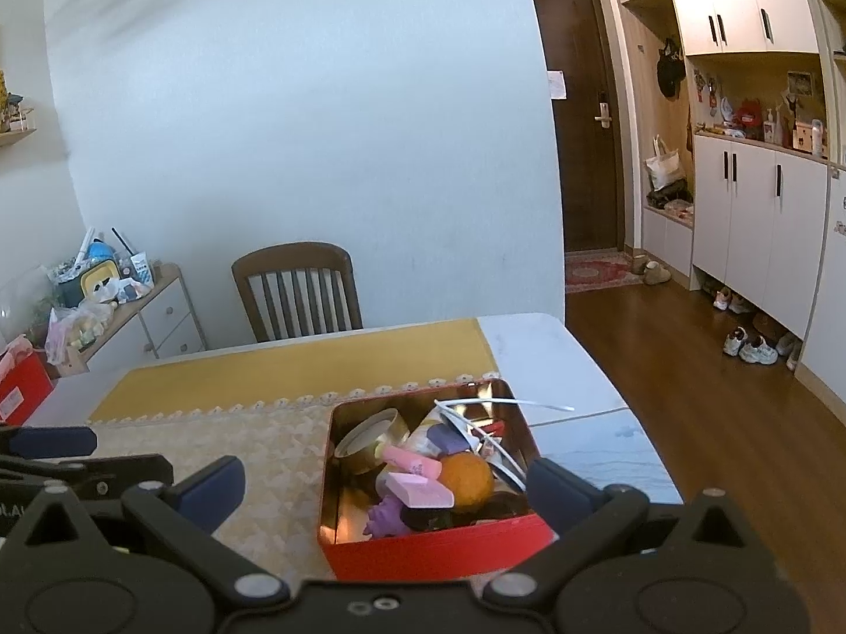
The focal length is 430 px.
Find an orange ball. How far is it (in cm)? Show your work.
Location: (466, 481)
Opposite edges: (454, 454), (481, 506)
Span in the image = √((481 - 454)² + (506 - 454)²) = 59 px
True span ≈ 4.9 cm
Depth = focal length · true span / span in the image = 430 · 4.9 / 59 = 35.7 cm
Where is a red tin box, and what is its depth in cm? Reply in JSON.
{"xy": [426, 550], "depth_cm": 29.0}
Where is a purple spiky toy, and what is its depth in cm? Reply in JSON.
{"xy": [388, 516], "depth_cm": 31.9}
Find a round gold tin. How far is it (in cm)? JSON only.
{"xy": [370, 438], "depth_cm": 40.7}
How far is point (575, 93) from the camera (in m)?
2.295
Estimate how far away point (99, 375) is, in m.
0.786
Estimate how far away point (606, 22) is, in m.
1.963
